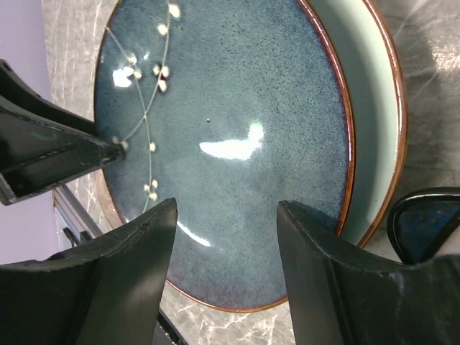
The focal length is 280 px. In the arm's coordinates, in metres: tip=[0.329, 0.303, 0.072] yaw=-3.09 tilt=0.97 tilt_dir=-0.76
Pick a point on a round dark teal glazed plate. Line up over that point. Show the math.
Round dark teal glazed plate: at (221, 96)
Where the gripper would land: (258, 195)
Gap right in the image: about -0.030 m
Gap up in the image: about 0.057 m
Image right, in the arm's axes = (cos(yaw), sin(yaw)) = (cos(-3.09), sin(-3.09)) = (-0.999, -0.052)
Image up, in the arm's axes = (-sin(yaw), cos(yaw)) = (0.052, -0.999)
Move = gap right * image right + gap up * image up = -0.030 * (-0.999, -0.052) + 0.057 * (0.052, -0.999) = (0.033, -0.055) m
New position = tip + move = (0.329, 0.303) + (0.033, -0.055) = (0.362, 0.248) m
Distance to move = sqrt(0.033^2 + (-0.055)^2) = 0.064 m
Lined up before moving (within 0.02 m)? 0.064 >= 0.02, so no
